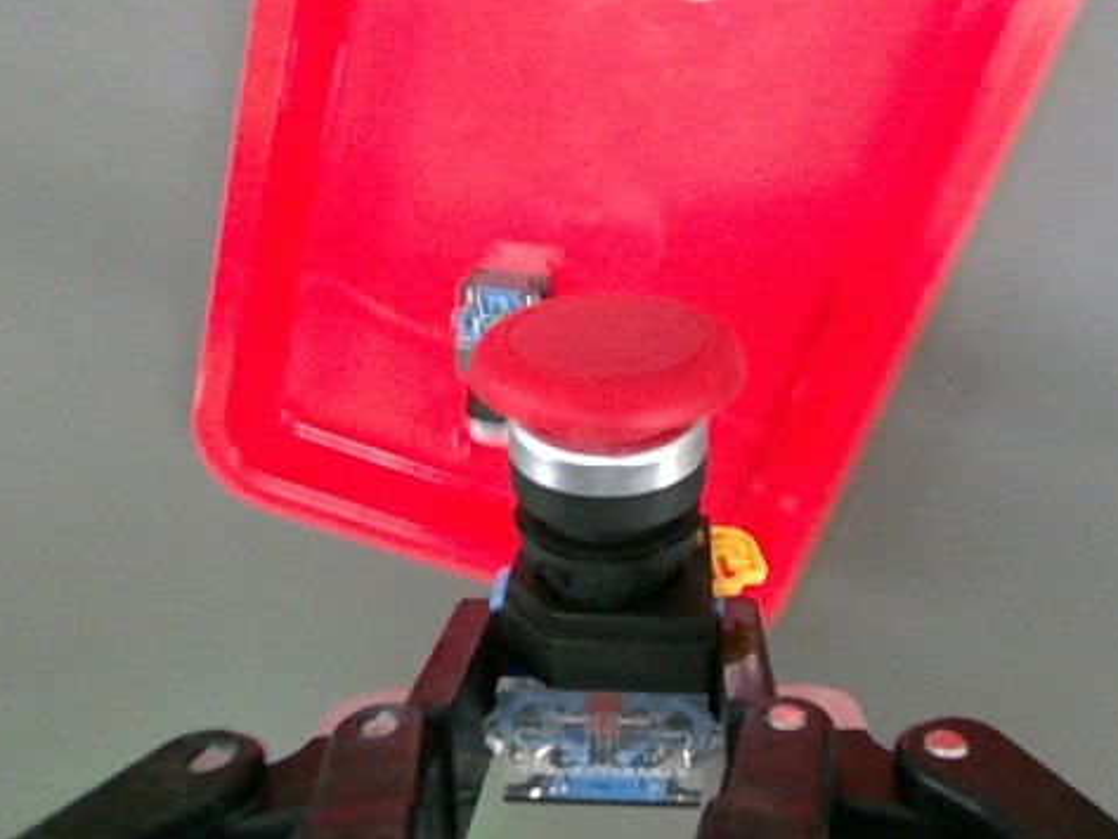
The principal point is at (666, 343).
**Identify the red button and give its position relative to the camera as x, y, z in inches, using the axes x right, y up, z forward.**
-0.3, -0.2, 5.1

